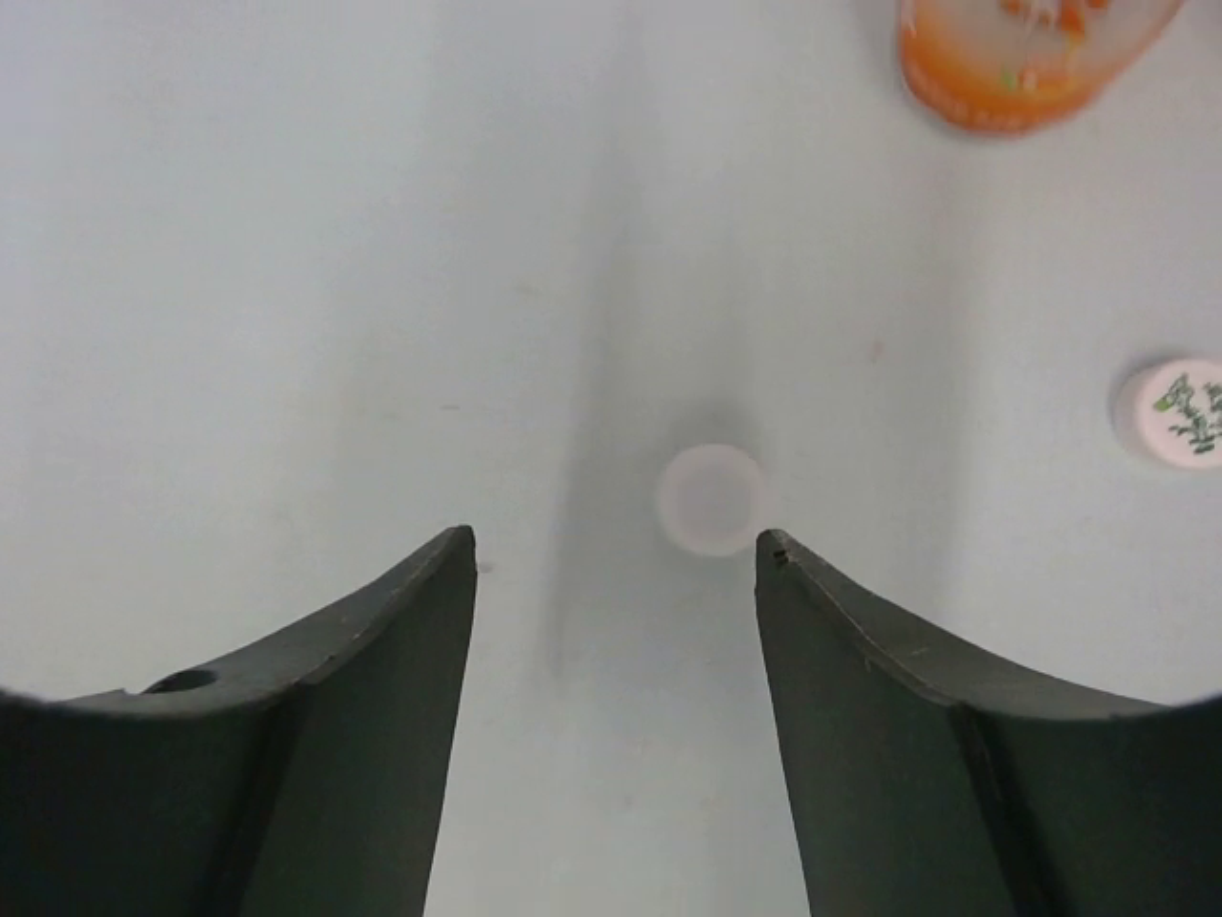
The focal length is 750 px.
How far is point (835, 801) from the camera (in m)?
0.094
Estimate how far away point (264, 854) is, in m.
0.066
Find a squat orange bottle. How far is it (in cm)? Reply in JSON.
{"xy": [995, 65], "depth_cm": 18.9}
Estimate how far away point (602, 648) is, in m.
0.232
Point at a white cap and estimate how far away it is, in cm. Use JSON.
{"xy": [711, 488], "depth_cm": 23.2}
